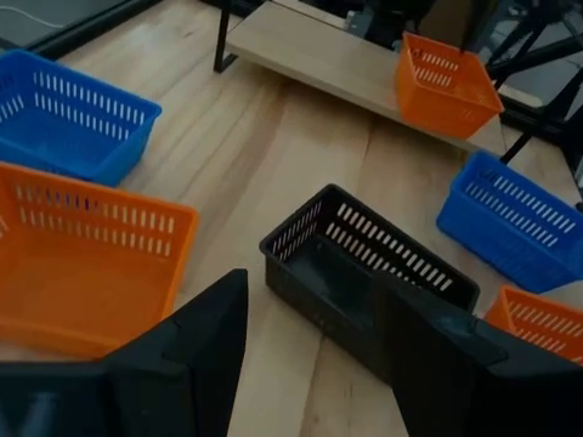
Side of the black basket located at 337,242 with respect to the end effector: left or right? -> Right.
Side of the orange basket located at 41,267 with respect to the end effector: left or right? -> Left.
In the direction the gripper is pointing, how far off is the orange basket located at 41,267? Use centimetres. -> 16.7 centimetres.
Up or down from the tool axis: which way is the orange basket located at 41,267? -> Down.
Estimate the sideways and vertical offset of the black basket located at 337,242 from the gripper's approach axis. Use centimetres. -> Right by 4.6 centimetres and down by 9.3 centimetres.
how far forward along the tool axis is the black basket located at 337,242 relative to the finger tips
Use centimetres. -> 25.5 centimetres.
